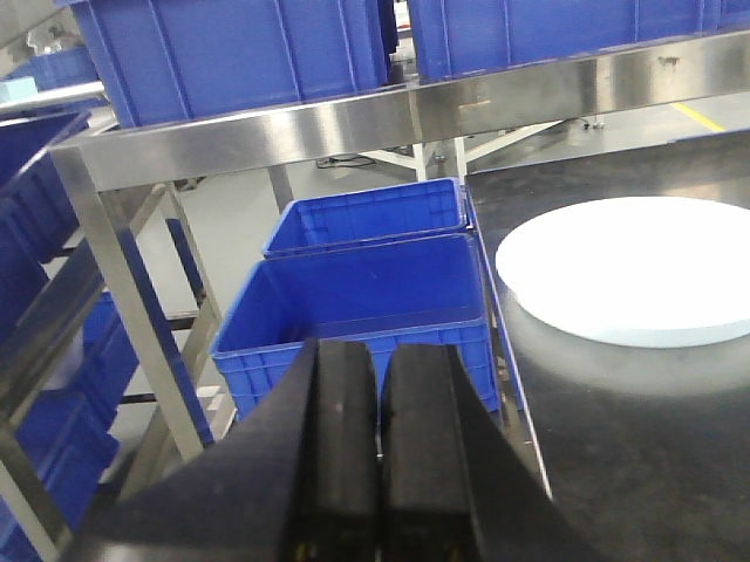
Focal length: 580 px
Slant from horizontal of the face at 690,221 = 40°
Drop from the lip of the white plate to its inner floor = 17 mm
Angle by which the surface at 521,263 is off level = 43°
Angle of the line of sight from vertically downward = 63°
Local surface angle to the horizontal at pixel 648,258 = 1°
